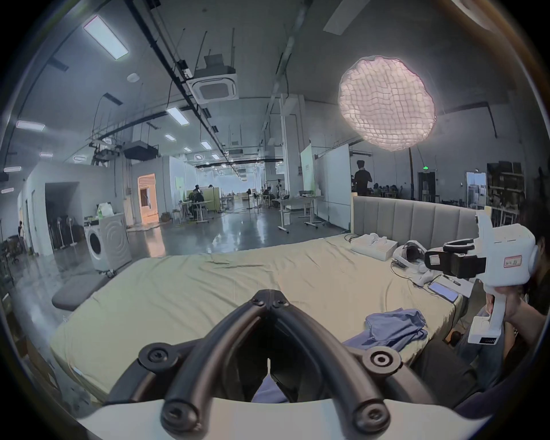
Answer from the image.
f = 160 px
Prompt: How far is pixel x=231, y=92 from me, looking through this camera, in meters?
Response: Depth: 2.830 meters.

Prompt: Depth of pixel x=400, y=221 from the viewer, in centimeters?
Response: Approximately 89.6 centimeters.

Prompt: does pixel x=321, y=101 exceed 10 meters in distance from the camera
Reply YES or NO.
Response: NO

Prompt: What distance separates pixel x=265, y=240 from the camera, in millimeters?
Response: Roughly 3119 millimeters.

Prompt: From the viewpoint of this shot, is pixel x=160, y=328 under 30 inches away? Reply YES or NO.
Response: YES

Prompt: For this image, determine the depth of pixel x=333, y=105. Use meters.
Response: Roughly 6.388 meters from the viewpoint.

